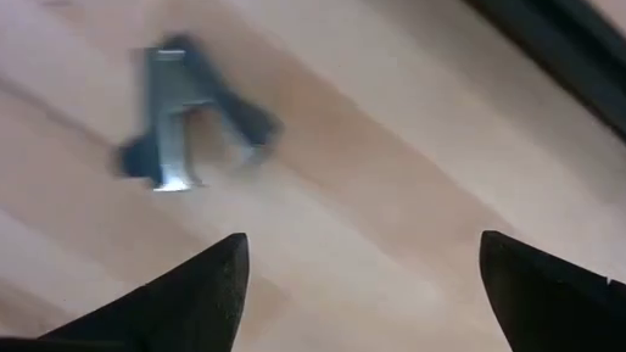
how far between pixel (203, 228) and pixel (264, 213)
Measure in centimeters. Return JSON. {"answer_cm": 2.9}
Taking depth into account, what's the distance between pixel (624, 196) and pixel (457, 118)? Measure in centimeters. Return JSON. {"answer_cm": 7.9}
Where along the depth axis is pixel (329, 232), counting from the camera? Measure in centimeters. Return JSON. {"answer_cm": 17.3}
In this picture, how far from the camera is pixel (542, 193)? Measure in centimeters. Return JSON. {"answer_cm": 15.8}
